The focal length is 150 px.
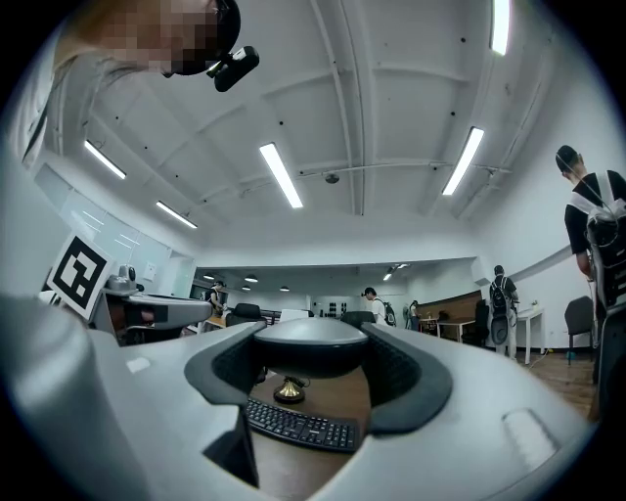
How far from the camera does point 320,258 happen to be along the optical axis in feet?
11.47

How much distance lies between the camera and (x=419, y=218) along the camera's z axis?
10.501 ft

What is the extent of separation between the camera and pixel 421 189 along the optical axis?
2.72 metres

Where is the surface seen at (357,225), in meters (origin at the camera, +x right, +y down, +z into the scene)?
(1.090, -0.628, 3.567)

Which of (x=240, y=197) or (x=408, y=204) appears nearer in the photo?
(x=240, y=197)

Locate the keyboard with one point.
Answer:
[301,427]

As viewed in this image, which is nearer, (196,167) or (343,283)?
(196,167)

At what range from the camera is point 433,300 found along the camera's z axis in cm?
464.3

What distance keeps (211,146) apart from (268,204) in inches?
77.55

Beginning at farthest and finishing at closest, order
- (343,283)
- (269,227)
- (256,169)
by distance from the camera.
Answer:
(343,283)
(269,227)
(256,169)

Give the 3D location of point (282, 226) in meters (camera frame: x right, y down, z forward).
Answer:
(-0.897, -0.691, 4.125)

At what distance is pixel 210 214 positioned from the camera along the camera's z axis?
428.2 cm

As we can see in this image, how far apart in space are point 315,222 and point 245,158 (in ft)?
7.45

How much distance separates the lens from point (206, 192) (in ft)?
11.14

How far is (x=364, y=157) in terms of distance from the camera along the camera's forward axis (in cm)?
216.0

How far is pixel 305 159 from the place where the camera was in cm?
255.4

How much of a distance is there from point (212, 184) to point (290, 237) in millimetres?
2501

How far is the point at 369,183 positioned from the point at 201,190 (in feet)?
13.90
